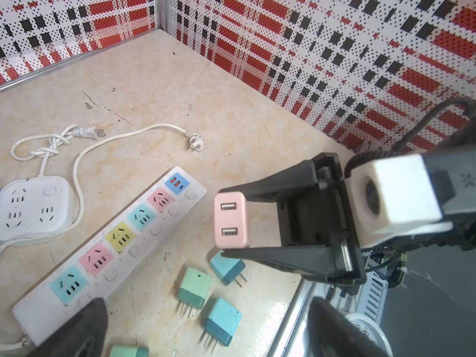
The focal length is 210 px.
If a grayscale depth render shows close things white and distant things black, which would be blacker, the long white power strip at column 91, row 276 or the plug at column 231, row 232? the long white power strip
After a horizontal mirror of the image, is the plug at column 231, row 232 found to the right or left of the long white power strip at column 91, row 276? left
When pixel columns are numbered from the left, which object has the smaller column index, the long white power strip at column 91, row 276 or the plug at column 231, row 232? the long white power strip
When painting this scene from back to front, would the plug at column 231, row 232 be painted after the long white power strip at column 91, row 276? yes
